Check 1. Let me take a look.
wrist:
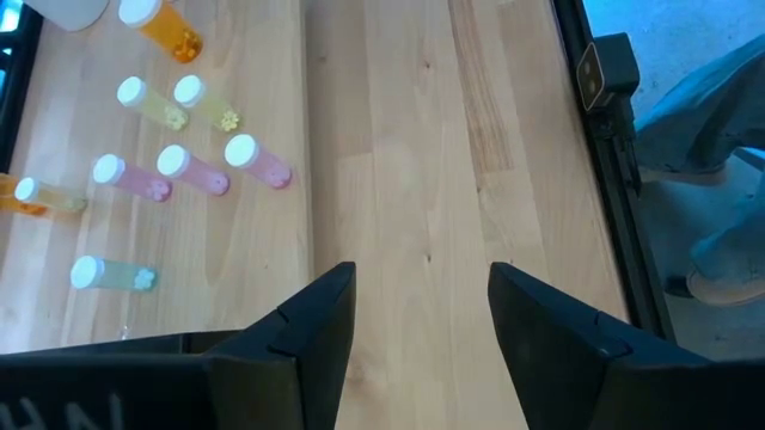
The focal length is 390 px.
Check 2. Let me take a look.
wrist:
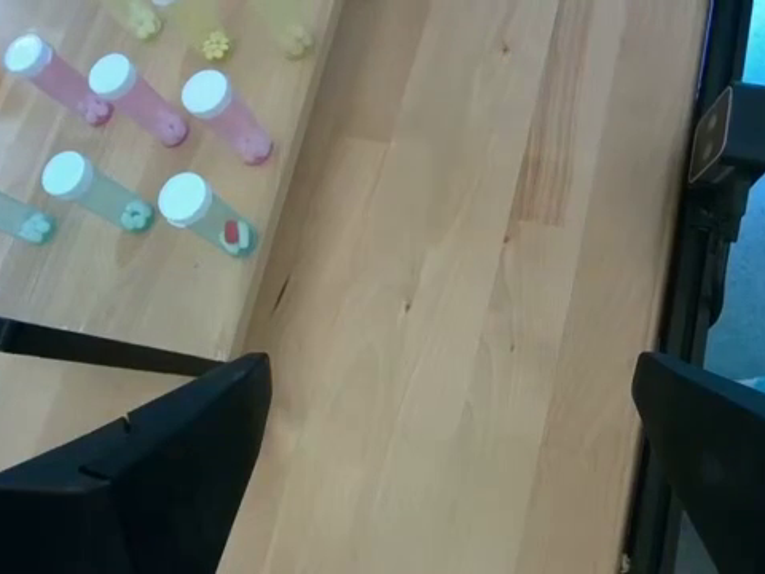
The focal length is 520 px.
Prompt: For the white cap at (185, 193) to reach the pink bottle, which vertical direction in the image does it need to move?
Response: Up.

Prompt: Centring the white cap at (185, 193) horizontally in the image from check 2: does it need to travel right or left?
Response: Right.

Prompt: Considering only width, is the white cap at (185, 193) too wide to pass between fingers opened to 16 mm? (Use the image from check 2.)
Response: Yes.

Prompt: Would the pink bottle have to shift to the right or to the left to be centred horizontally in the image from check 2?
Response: Right.

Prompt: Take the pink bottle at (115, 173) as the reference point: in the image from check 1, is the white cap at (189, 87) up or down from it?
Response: Up.

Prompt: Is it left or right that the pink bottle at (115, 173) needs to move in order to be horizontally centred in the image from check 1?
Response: Right.

